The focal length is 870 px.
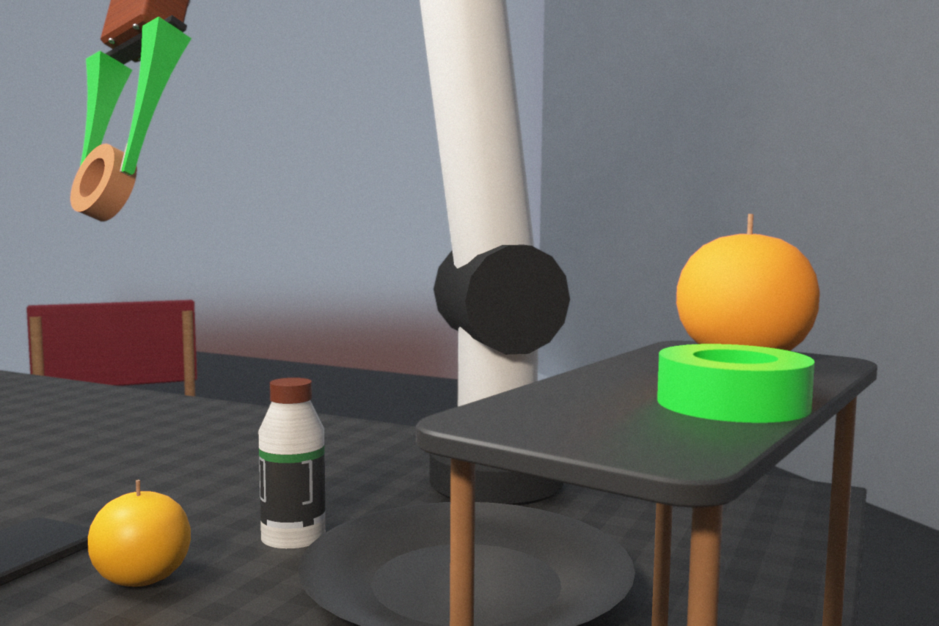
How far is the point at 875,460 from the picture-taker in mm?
3274

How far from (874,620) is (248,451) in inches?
83.82

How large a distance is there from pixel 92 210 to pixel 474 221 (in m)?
0.29

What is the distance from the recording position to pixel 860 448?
3.34 metres

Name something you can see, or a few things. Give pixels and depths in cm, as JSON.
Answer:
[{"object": "plate", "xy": [510, 568], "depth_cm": 59.0}]

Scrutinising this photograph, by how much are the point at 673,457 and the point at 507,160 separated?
47.2 centimetres

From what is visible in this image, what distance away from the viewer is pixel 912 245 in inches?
121.44

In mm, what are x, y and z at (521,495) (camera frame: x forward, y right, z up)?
(720, 44, -151)

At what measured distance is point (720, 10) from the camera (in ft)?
13.02

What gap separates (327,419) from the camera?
3.287ft

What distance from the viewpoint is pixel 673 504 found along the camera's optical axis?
9.74 inches

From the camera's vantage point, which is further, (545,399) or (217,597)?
(217,597)

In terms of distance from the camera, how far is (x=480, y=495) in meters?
0.72

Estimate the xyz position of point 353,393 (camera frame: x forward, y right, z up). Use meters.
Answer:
(5.097, -0.684, -0.477)

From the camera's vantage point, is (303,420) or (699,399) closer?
(699,399)

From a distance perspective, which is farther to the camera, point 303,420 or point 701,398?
point 303,420

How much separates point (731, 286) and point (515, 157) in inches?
13.41

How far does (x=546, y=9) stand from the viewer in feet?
17.92
